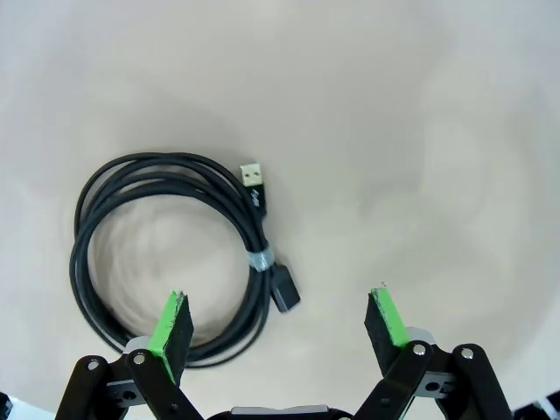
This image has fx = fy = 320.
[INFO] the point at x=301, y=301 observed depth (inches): 9
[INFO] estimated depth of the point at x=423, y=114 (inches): 8
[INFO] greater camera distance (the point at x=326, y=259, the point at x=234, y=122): point at x=326, y=259
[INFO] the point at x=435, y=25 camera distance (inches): 7
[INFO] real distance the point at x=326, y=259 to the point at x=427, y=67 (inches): 6
